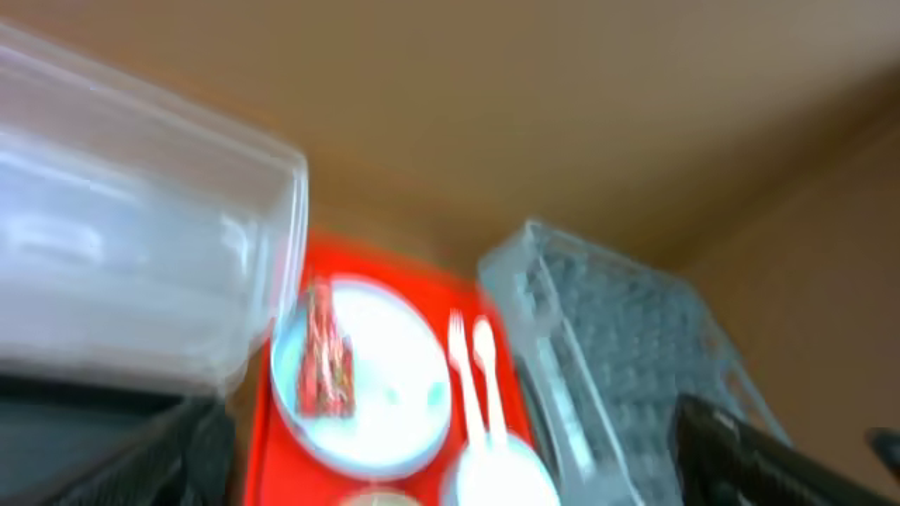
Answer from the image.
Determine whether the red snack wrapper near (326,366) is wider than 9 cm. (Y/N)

N

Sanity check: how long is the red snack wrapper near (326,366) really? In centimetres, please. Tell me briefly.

Probably 12.6 cm.

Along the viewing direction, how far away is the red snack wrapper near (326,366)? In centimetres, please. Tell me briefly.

Looks like 40.2 cm.

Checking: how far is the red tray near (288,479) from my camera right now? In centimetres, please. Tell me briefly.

Estimated at 34.1 cm.

